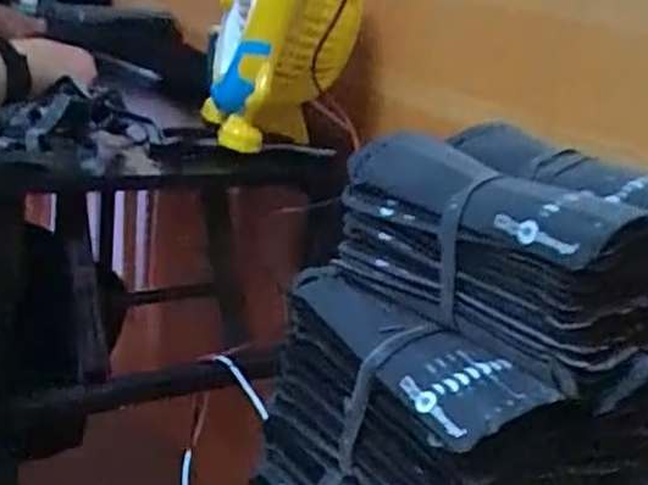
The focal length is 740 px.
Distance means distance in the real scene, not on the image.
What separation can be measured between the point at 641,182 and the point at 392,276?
0.590ft

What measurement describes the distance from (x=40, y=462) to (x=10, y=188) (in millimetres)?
419

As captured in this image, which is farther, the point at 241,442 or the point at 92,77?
the point at 241,442

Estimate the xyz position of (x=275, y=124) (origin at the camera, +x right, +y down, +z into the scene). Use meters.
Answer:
(-0.060, -0.145, 0.909)

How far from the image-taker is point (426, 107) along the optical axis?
114.7cm

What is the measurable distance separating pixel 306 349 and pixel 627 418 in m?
0.230

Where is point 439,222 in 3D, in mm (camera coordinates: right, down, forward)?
(75, -13, 474)

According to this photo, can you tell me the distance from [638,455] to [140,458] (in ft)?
1.988

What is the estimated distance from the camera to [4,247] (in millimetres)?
748

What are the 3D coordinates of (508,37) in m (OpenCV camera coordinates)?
(0.296, -0.330, 1.181)

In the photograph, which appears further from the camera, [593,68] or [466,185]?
[593,68]

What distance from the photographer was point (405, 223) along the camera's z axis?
0.502 metres

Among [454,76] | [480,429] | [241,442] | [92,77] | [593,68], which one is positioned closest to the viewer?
[480,429]

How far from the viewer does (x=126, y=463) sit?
3.033ft

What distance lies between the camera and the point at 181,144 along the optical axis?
0.767 meters

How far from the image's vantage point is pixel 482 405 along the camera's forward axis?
0.418 m

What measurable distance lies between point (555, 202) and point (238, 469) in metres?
0.599

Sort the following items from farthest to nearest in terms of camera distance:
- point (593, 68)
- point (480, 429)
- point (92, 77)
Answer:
point (593, 68), point (92, 77), point (480, 429)

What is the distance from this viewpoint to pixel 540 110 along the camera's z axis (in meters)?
1.374

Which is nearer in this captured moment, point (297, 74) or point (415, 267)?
point (415, 267)

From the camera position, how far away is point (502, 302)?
450mm

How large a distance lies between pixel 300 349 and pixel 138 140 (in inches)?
13.39

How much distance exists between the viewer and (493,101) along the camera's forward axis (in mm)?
1286
